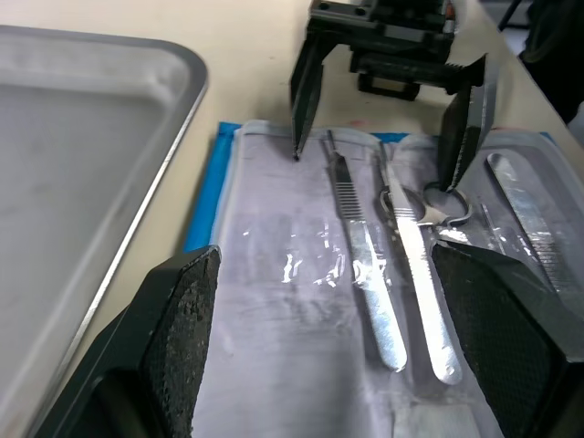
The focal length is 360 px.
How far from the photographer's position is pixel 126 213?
164mm

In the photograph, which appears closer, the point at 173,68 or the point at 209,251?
the point at 209,251

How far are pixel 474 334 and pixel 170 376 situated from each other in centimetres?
6.5

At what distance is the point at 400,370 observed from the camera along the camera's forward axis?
0.119 m

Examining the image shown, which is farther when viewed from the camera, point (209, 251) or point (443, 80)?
point (443, 80)

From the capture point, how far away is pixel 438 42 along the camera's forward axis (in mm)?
185

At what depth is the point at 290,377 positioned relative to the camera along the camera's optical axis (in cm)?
11.8

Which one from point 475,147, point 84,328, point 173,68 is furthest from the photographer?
point 173,68

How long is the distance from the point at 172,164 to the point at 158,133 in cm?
2.6

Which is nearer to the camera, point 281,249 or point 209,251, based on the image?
point 209,251

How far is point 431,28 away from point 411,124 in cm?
5.1

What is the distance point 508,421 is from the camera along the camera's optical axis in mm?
68

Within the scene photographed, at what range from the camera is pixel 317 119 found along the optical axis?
21.5 centimetres

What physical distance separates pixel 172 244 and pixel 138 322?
100 millimetres

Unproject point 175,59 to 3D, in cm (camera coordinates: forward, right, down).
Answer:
(21.2, -6.9, -9.5)

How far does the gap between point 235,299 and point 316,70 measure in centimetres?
12.7

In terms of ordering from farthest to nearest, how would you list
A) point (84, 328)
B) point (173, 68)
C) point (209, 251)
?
point (173, 68)
point (84, 328)
point (209, 251)

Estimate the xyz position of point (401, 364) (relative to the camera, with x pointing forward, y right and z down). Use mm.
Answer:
(119, 36, 48)

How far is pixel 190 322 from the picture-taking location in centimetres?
7.5

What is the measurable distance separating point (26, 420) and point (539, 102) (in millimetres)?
299

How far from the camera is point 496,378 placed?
2.82 inches

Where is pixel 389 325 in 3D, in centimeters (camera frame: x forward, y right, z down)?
(12.8, 3.4, 3.8)

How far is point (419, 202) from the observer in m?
0.168
